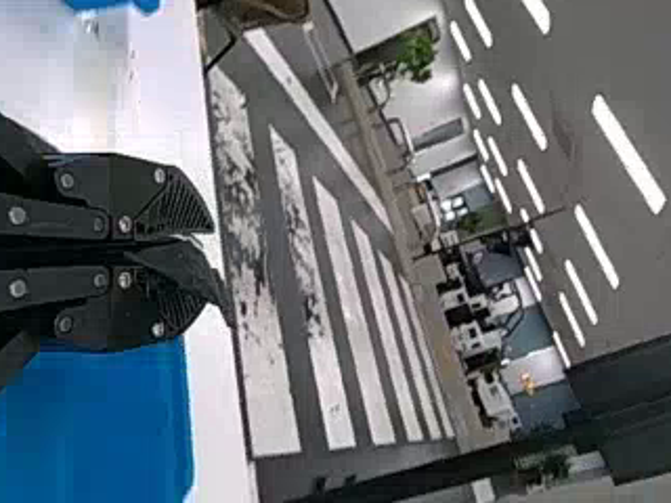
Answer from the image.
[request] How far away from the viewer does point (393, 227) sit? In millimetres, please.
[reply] 7200 millimetres
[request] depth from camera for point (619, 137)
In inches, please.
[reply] 160.5 inches
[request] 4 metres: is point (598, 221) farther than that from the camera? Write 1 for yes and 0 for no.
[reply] 1
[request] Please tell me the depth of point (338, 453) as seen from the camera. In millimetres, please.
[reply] 2487 millimetres
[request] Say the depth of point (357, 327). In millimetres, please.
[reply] 3618 millimetres
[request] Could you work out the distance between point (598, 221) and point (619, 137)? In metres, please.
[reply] 1.786 metres
